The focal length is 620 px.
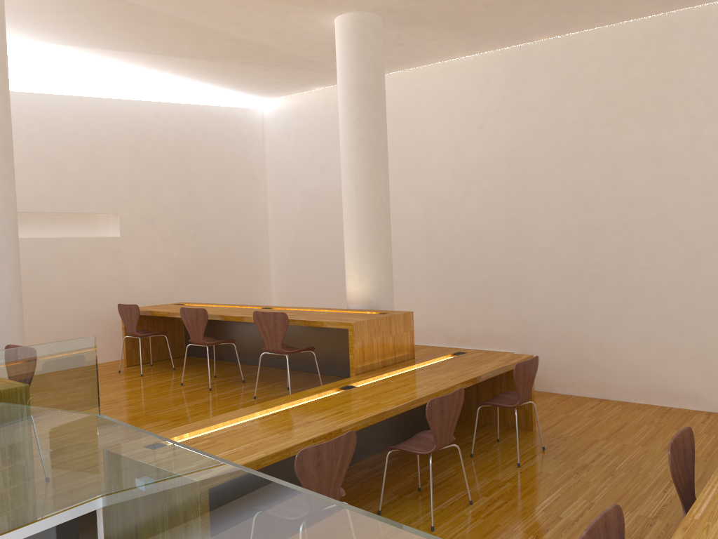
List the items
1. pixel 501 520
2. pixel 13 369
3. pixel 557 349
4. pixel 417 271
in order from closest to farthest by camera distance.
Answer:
pixel 13 369 → pixel 501 520 → pixel 557 349 → pixel 417 271

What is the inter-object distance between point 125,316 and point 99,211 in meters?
1.43

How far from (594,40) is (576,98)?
21.0 inches

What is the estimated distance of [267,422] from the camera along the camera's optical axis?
131 inches

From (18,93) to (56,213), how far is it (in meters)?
1.22

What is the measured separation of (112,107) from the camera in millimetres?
6950

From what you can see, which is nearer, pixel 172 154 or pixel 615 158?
pixel 615 158

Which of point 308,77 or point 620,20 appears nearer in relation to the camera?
point 620,20

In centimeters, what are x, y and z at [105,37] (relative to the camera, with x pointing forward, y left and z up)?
(585, 239, 218)

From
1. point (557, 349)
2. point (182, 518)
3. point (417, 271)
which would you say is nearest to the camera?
point (182, 518)

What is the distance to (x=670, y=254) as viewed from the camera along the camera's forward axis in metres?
5.43

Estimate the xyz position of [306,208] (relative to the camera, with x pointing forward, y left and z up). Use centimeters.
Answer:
(821, 69, 80)

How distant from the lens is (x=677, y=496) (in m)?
3.61

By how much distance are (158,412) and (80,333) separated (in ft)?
8.51

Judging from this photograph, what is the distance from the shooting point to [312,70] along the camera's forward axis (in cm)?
708

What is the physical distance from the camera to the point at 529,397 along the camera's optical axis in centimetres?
441

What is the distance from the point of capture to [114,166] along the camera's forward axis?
22.8ft

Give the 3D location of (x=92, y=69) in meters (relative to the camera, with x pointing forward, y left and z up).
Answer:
(6.89, 2.95, 2.21)

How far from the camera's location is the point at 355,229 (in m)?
5.43

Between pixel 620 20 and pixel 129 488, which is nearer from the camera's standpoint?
pixel 129 488

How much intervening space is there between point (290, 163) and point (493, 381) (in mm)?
4464

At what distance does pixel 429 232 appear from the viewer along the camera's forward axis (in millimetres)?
7009

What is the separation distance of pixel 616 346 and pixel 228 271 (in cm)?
481
